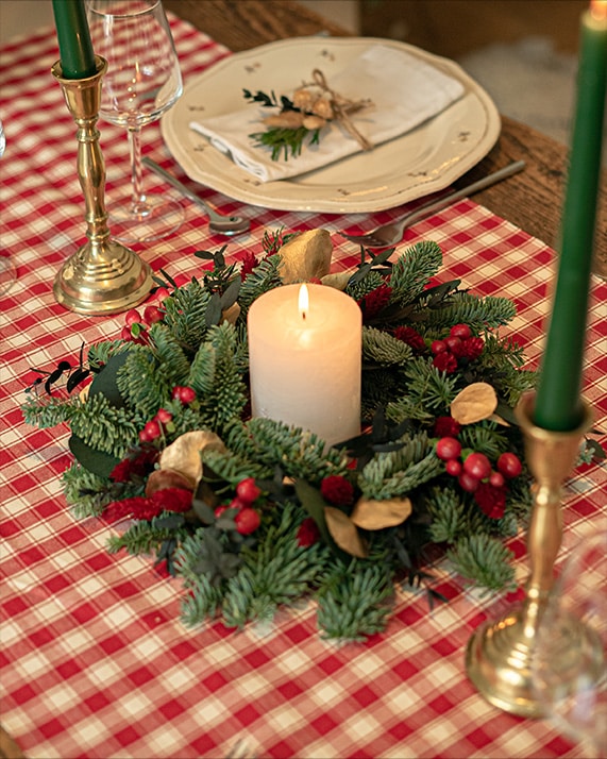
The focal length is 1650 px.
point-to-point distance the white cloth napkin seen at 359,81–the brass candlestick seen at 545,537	65 centimetres.
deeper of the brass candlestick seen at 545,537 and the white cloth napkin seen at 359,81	The white cloth napkin.
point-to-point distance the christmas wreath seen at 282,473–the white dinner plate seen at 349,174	42 centimetres.
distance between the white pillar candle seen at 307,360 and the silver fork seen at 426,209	35 centimetres.
